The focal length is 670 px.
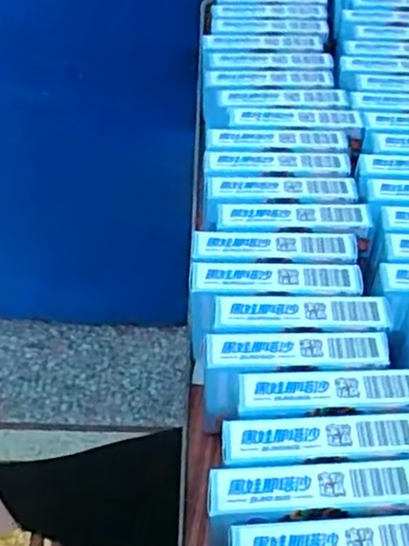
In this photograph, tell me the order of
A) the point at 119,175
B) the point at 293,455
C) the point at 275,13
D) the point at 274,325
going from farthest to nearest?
the point at 119,175, the point at 275,13, the point at 274,325, the point at 293,455

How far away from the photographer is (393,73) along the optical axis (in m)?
0.493

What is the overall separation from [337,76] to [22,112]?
0.520 m

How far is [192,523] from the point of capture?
1.102ft

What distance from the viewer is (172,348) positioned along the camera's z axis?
3.943 feet

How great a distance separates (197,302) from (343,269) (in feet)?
0.267

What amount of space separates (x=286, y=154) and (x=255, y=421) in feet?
0.637

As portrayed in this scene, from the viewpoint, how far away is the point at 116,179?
3.115ft

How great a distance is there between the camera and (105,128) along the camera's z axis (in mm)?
894

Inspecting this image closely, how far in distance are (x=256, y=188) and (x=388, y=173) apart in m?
0.087

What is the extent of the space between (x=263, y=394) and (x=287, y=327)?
0.042 metres

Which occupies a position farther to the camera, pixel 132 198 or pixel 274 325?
pixel 132 198

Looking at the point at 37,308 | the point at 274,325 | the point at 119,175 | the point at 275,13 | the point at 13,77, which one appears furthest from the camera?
the point at 37,308

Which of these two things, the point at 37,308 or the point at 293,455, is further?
the point at 37,308

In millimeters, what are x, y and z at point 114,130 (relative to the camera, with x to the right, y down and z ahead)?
(-113, -183, 894)

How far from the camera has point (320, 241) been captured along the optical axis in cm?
37.9

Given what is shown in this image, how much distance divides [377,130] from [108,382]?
31.63 inches

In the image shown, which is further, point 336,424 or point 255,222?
point 255,222

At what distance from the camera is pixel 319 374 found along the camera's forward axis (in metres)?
0.316

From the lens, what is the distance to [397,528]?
26.5 cm

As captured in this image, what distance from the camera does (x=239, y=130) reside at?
0.445 meters

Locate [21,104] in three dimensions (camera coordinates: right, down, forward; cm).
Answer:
(-22.6, -21.0, 88.2)

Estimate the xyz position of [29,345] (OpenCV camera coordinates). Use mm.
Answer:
(-301, 129, 1201)
